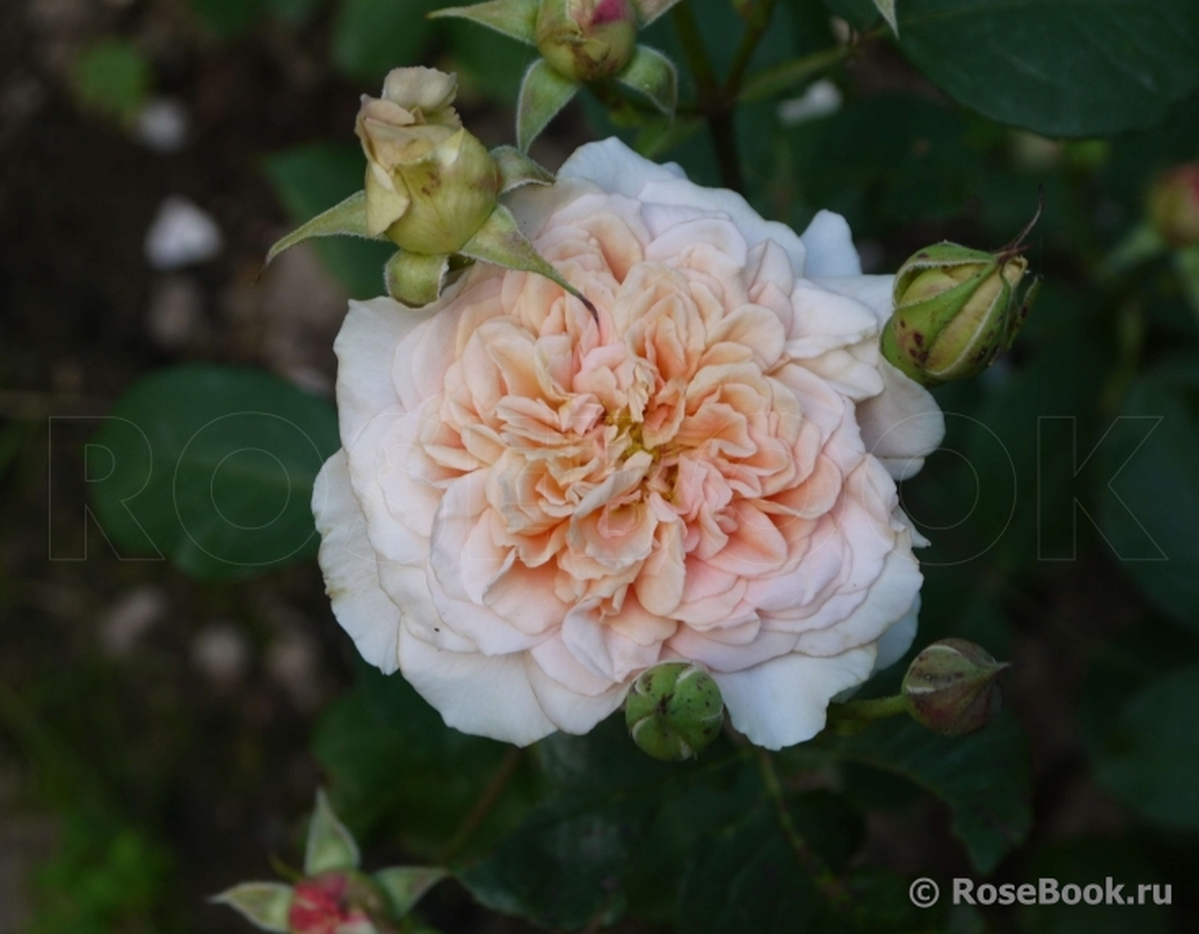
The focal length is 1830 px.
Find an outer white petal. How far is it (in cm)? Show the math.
Position in the image: (673, 193)
Opposite edges: (575, 154), (804, 249)
Apparent size = √((804 - 575)² + (249 - 154)²) = 248 px
True size ≈ 3.6 cm
Distance = focal length × true size / apparent size = 1830 × 3.6 / 248 = 26.6 cm
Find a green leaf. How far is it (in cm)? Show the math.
Position in the image: (608, 827)
Opposite edges: (474, 895), (742, 758)
Apparent size = √((742 - 474)² + (895 - 758)²) = 301 px
True size ≈ 5.3 cm
Distance = focal length × true size / apparent size = 1830 × 5.3 / 301 = 32.2 cm
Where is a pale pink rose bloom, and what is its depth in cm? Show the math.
Position in the image: (628, 464)
Opposite edges: (324, 547), (922, 391)
Apparent size = √((922 - 324)² + (547 - 391)²) = 618 px
True size ≈ 8.7 cm
Distance = focal length × true size / apparent size = 1830 × 8.7 / 618 = 25.8 cm
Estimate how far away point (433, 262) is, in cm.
25.0
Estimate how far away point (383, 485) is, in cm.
25.7
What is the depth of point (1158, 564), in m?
0.400
